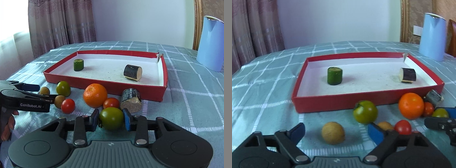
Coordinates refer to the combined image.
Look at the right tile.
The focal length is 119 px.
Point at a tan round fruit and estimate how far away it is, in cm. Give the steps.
Pixel: (333, 132)
Edges: (321, 133), (345, 133)
Size in the image = 345 - 321 = 24 px
Physical size ≈ 2.8 cm
Depth = focal length * physical size / size in the image = 119 * 2.8 / 24 = 13.9 cm
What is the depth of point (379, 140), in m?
0.10
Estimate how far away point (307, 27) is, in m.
1.02
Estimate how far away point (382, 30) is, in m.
0.94
